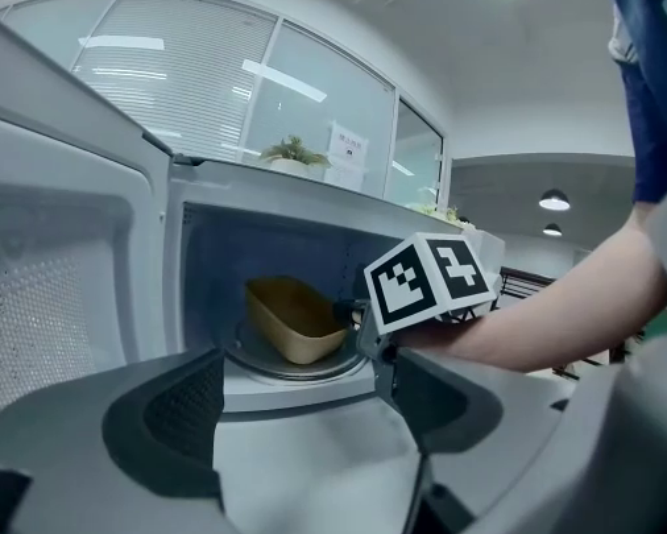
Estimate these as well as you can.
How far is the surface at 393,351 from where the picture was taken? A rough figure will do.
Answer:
From the viewpoint of this photo, the surface at 393,351 is 7 inches away.
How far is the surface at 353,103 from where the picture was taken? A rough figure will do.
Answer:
From the viewpoint of this photo, the surface at 353,103 is 47 inches away.
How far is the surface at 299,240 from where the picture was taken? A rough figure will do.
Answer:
From the viewpoint of this photo, the surface at 299,240 is 16 inches away.
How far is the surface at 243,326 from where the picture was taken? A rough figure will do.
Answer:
From the viewpoint of this photo, the surface at 243,326 is 11 inches away.
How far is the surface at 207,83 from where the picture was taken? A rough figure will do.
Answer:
From the viewpoint of this photo, the surface at 207,83 is 26 inches away.
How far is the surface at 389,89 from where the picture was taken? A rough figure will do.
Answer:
From the viewpoint of this photo, the surface at 389,89 is 53 inches away.
